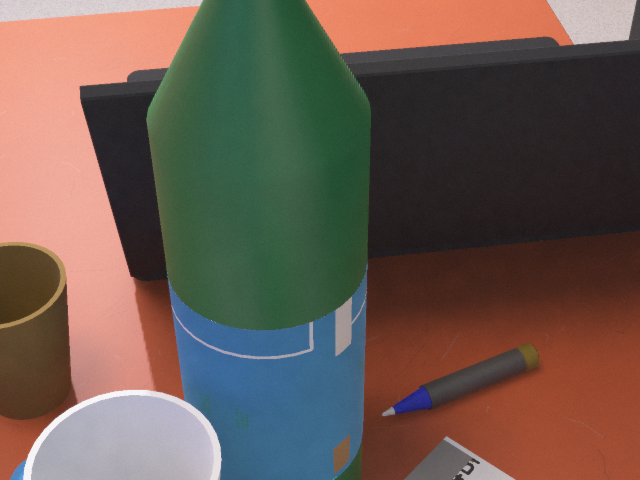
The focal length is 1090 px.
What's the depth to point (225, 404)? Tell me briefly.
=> 0.483 meters from the camera.
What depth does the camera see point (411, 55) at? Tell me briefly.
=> It's roughly 0.877 meters from the lens.
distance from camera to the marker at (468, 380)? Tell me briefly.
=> 0.613 meters from the camera.
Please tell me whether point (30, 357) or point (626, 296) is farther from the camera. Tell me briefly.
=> Point (626, 296) is further away.
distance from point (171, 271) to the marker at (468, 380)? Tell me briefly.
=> Close to 0.223 meters.
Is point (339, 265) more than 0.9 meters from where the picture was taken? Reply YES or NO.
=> NO
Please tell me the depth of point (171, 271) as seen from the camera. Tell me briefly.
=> Somewhere near 0.457 meters.
